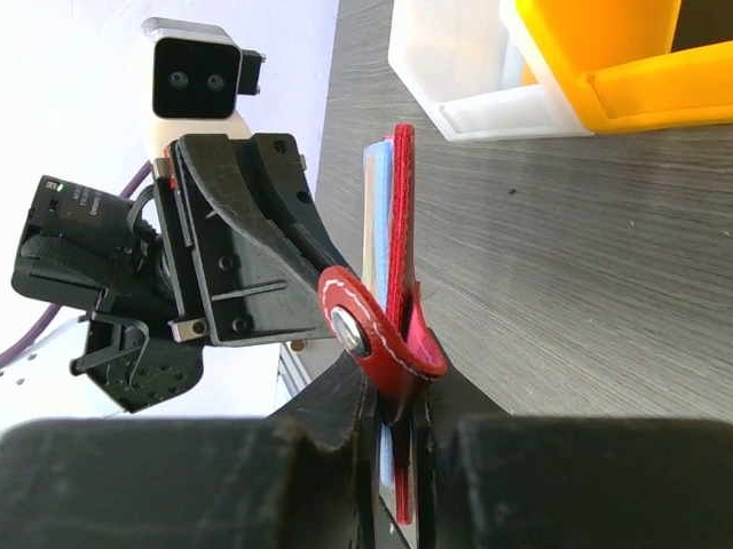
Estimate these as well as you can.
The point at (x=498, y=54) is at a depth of three hundred nine millimetres.
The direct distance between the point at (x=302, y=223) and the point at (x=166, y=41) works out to one hundred three millimetres.
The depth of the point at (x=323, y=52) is six hundred seventy-five millimetres.
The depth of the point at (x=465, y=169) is three hundred fifty-three millimetres.
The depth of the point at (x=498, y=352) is three hundred ten millimetres.
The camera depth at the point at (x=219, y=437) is thirty-four millimetres.
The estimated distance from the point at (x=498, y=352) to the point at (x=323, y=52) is five hundred twenty-six millimetres.
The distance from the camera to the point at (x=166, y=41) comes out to two hundred thirty-one millimetres.
